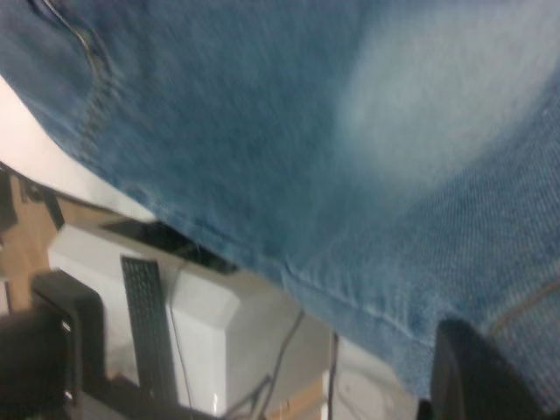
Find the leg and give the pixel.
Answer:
[349, 130]

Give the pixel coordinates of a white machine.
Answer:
(175, 307)

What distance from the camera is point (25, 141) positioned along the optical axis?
69.1cm

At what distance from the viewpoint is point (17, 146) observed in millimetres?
712

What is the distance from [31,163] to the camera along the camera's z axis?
697mm
